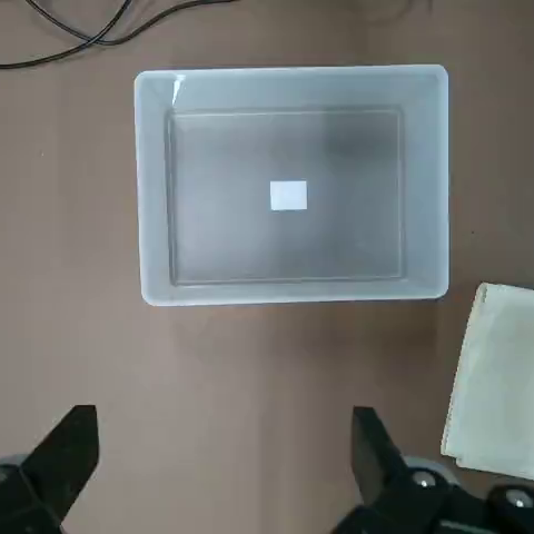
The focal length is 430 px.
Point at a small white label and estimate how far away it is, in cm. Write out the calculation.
Pixel: (289, 197)
Endpoints: (269, 195), (306, 195)
Apparent size = 306 − 269 = 37 px
Actual size ≈ 4.7 cm
Depth = focal length × actual size ÷ apparent size = 430 × 4.7 ÷ 37 = 54.6 cm
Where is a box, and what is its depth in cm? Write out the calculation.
Pixel: (150, 189)
Endpoints: (138, 189), (449, 180)
Apparent size = √((449 − 138)² + (189 − 180)²) = 311 px
Actual size ≈ 32.5 cm
Depth = focal length × actual size ÷ apparent size = 430 × 32.5 ÷ 311 = 44.9 cm
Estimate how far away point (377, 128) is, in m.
0.543
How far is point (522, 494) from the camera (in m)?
0.089
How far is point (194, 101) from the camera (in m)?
0.514
